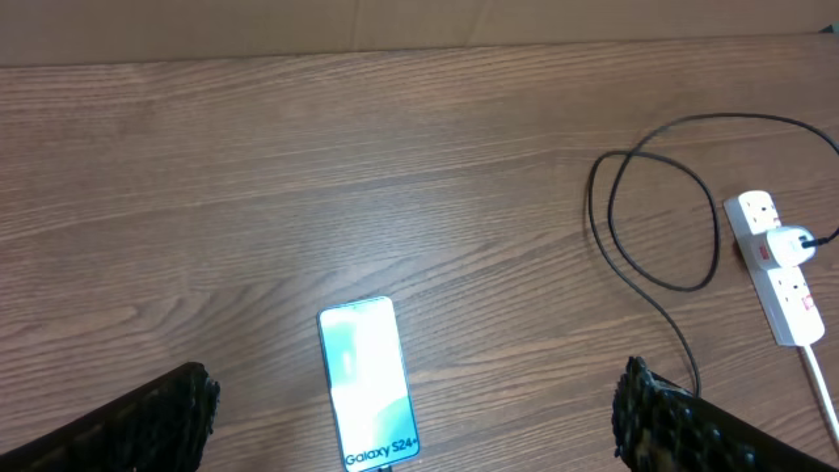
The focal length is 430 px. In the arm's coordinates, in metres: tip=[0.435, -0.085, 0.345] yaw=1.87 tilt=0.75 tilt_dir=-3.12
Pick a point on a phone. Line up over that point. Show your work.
Phone: pixel (359, 334)
Where the gripper would land: (330, 357)
Offset right in the image ≈ 0.028 m
Offset up in the image ≈ 0.023 m
Image right, in the arm's axes = (cos(yaw), sin(yaw)) = (cos(1.87), sin(1.87)) = (-0.295, 0.956)
Image up, in the arm's axes = (-sin(yaw), cos(yaw)) = (-0.956, -0.295)
Move = offset right × image right + offset up × image up = 0.028 × (-0.295, 0.956) + 0.023 × (-0.956, -0.295) = (-0.030, 0.020) m
New position = tip + move = (0.435, -0.085) + (-0.030, 0.020) = (0.405, -0.065) m
Length of the move = √((-0.030)² + 0.020²) = 0.036 m
Lined up before moving (within 0.02 m)? 0.036 ≥ 0.02, so no
